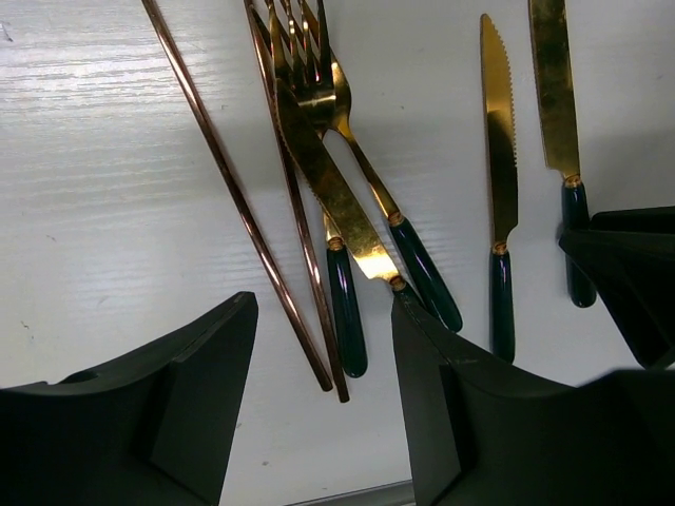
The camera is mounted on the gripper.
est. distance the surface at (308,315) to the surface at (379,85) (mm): 119
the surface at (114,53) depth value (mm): 157
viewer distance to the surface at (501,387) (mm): 68
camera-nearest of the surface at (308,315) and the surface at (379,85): surface at (379,85)
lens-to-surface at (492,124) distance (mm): 197
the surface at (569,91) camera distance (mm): 198
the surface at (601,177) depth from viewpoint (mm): 223
